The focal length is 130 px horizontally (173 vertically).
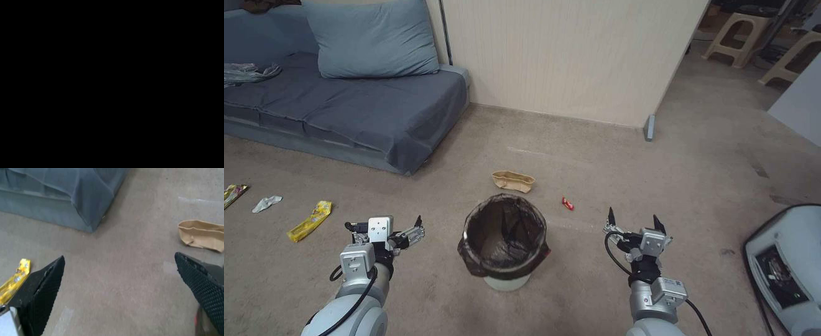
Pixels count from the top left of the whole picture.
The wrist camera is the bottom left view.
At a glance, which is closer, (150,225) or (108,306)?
(108,306)

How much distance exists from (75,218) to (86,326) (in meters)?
0.45

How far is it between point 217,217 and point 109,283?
62.7 cm

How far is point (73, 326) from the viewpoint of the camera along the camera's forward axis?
478 mm

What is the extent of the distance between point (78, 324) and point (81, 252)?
28.9 centimetres

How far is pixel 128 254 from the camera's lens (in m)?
0.63

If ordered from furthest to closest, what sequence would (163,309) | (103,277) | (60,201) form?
(60,201)
(103,277)
(163,309)

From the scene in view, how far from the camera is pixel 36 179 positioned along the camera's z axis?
0.60 m

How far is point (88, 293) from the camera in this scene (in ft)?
1.79

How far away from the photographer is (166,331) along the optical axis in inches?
16.99

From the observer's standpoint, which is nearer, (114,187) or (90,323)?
(90,323)

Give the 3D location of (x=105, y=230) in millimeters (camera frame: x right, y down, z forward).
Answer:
(-41, -93, 751)

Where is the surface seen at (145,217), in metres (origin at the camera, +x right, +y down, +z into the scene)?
(0.194, -0.148, 0.764)

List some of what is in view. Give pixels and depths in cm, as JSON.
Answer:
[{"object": "yellow wrapper", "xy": [12, 283], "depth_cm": 59.7}, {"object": "tan paper bag", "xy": [206, 235], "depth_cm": 58.4}]

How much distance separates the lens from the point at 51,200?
714 millimetres

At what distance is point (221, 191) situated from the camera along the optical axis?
820 millimetres

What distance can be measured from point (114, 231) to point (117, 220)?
0.252 feet

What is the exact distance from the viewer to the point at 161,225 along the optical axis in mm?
713
